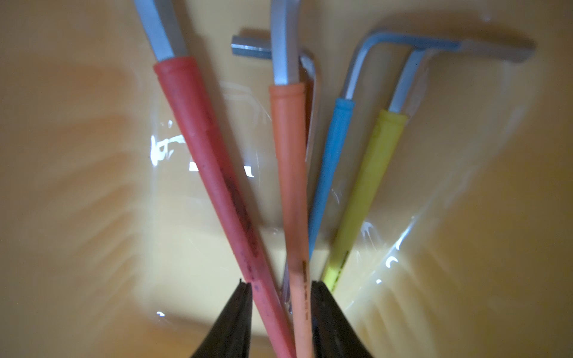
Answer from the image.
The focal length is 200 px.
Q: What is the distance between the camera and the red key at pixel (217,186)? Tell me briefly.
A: Maybe 0.083 m.
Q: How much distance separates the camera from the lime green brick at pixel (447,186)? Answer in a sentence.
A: I can't find the lime green brick in this picture.
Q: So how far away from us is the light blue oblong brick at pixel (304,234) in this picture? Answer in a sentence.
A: I can't tell, because I don't see any light blue oblong brick.
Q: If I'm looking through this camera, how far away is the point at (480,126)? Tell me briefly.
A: About 0.078 m from the camera.
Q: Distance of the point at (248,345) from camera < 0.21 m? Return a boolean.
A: True
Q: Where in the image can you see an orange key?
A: (291,186)
